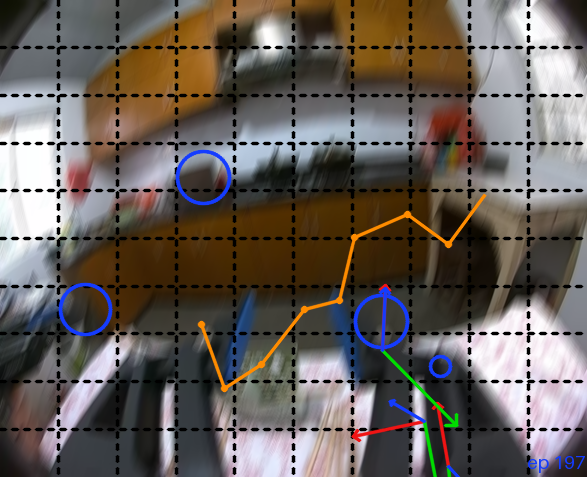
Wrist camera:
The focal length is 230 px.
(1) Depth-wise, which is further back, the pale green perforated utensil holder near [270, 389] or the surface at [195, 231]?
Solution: surface at [195, 231]
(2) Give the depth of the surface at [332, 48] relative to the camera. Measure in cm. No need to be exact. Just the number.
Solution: 137
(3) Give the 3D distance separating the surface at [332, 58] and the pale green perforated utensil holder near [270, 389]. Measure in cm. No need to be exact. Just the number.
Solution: 164
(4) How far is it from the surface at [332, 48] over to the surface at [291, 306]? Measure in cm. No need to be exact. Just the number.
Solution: 211
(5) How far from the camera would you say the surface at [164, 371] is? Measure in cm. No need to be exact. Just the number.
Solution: 7
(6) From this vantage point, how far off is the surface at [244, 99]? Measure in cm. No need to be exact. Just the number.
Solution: 161
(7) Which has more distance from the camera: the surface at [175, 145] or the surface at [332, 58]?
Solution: surface at [175, 145]
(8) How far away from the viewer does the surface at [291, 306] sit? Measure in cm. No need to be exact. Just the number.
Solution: 154
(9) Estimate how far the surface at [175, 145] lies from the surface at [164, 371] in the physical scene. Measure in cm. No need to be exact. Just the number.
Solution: 223
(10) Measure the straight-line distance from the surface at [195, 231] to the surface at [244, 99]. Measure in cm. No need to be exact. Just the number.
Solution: 116
